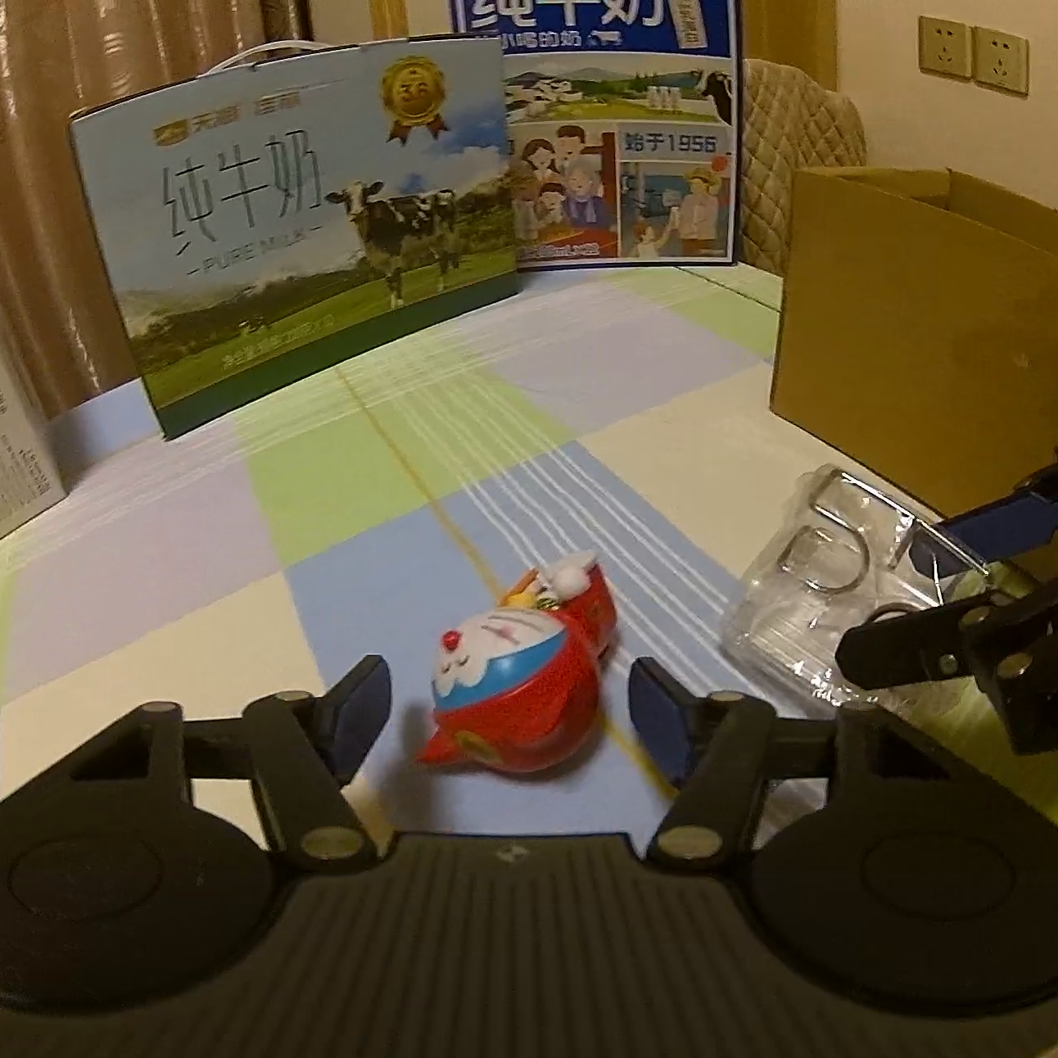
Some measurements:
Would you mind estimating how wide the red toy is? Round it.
Somewhere near 0.04 m.
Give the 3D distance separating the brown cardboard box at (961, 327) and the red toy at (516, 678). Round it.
Somewhere around 0.21 m.
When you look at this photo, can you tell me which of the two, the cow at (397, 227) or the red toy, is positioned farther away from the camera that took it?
The cow.
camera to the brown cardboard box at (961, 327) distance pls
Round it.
0.18 m or so.
